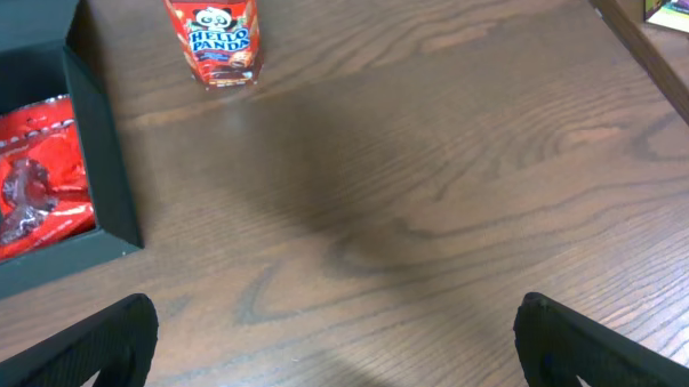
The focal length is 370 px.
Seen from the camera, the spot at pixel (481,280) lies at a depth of 14.5 inches.
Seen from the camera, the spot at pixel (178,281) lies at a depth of 13.2 inches.
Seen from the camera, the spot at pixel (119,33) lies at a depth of 16.3 inches.
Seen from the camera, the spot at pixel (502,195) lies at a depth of 15.8 inches.
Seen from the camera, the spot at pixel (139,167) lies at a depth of 14.4 inches.
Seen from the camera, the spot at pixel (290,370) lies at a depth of 12.7 inches.
